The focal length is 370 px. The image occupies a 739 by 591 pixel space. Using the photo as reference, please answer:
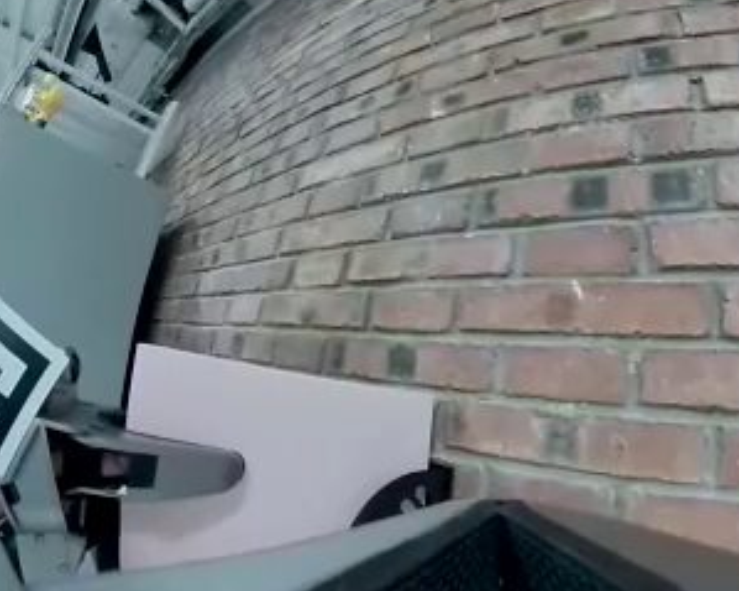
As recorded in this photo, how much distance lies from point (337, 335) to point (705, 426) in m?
0.420

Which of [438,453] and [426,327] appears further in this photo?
[426,327]

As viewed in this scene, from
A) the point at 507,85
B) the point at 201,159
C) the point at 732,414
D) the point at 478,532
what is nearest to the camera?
the point at 478,532

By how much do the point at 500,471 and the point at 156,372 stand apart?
279 millimetres

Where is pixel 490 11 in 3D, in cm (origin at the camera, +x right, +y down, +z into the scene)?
(15.9, -46.0, 50.2)

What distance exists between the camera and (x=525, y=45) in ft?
1.406

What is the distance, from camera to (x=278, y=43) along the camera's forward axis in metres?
1.114

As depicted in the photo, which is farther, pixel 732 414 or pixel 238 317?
pixel 238 317

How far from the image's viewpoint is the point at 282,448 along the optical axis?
26.1 centimetres

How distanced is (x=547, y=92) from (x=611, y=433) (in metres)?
0.389

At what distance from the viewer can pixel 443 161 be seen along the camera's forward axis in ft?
1.503

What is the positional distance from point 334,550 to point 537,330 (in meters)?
0.287

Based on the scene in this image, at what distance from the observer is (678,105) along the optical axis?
0.881 feet

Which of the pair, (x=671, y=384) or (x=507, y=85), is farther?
(x=507, y=85)

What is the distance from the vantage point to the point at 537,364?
0.306 metres

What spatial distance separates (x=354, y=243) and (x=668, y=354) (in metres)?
0.409

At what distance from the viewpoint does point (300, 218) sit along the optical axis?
0.641 meters

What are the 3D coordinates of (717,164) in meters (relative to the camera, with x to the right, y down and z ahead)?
(0.301, -0.129, 0.231)

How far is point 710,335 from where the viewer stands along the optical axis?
0.208m

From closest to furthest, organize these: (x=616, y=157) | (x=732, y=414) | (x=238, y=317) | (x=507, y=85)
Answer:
(x=732, y=414)
(x=616, y=157)
(x=507, y=85)
(x=238, y=317)

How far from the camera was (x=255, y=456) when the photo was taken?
0.822 feet

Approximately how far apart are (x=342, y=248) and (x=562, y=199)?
1.011 ft

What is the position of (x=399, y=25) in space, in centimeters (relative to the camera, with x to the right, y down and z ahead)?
(2.5, -52.4, 66.2)
